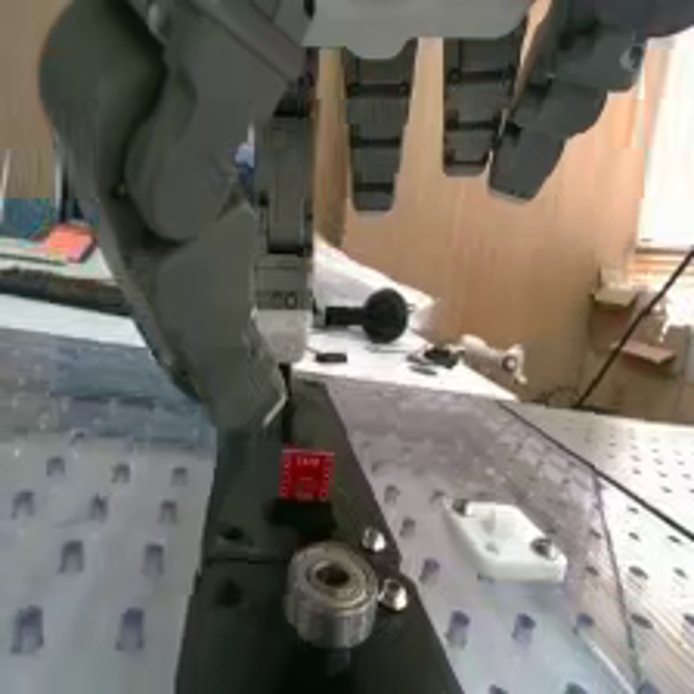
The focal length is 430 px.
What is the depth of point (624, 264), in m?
3.048
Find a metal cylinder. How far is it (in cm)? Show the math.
Pixel: (329, 602)
Endpoints: (286, 596), (376, 596)
Apparent size = 376 - 286 = 90 px
Physical size ≈ 2.2 cm
Depth = focal length · physical size / apparent size = 430 · 2.2 / 90 = 10.5 cm
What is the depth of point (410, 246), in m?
2.636
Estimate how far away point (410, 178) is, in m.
2.573
